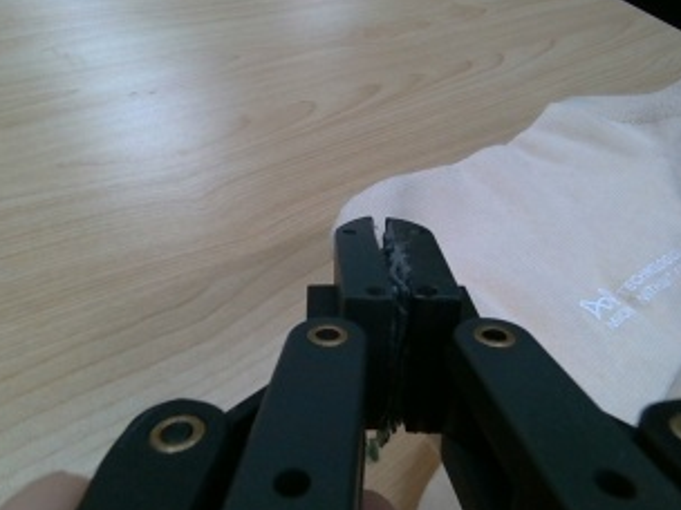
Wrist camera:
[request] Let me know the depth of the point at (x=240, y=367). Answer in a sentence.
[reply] Measured from the camera, the point at (x=240, y=367) is 17.6 cm away.
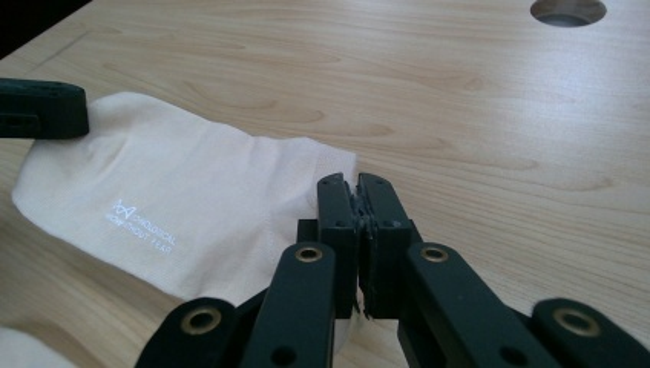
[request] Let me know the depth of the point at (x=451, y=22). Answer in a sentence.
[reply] Measured from the camera, the point at (x=451, y=22) is 27.5 cm away.
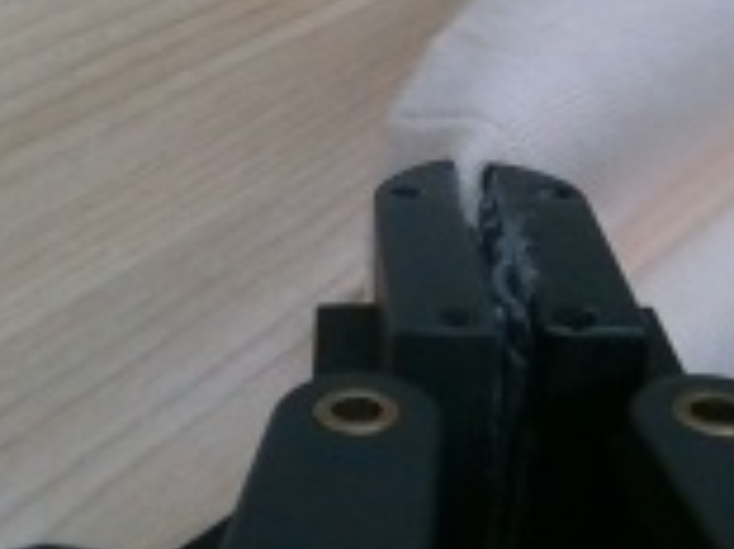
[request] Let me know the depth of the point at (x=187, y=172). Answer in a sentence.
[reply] Measured from the camera, the point at (x=187, y=172) is 14.8 cm away.
